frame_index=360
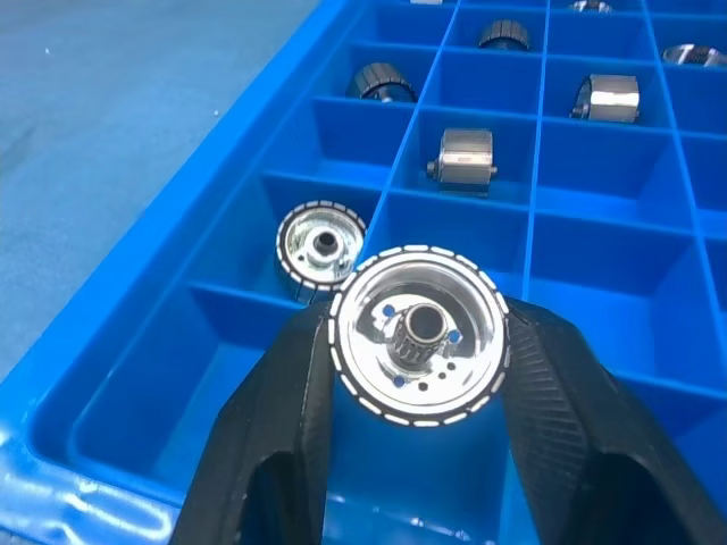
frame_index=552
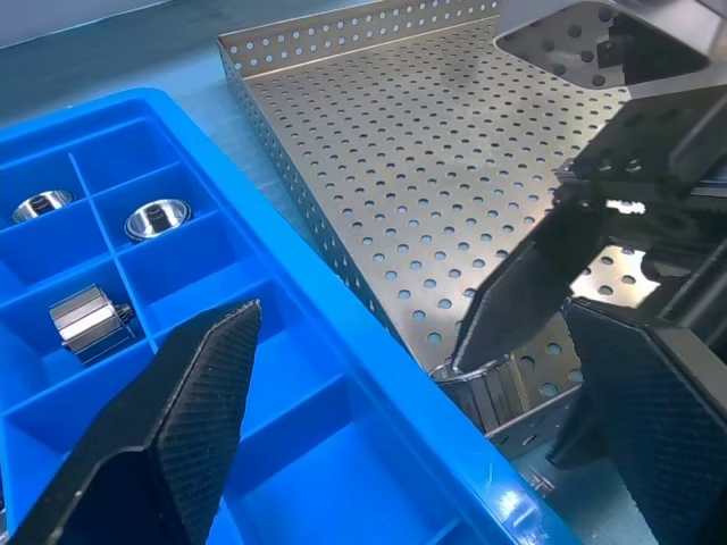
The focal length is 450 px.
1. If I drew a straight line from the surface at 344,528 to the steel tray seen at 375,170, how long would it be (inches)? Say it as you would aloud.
Nine inches.
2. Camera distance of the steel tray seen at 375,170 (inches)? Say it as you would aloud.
Twelve inches.
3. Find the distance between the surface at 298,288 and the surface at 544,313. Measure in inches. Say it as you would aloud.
Four inches.
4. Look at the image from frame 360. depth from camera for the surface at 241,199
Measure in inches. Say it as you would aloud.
Six inches.
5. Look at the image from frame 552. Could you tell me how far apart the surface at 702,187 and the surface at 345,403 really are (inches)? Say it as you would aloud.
Five inches.
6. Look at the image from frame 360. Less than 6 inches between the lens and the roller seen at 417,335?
Yes.
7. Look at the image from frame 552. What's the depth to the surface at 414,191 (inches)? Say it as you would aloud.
Eleven inches.
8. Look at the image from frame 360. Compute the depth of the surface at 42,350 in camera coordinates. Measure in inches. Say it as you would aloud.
Four inches.
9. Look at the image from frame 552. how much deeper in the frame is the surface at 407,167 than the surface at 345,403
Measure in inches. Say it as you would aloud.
Six inches.
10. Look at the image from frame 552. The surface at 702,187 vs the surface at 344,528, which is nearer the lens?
The surface at 702,187.
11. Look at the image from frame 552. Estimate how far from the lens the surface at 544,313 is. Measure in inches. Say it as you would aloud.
Six inches.
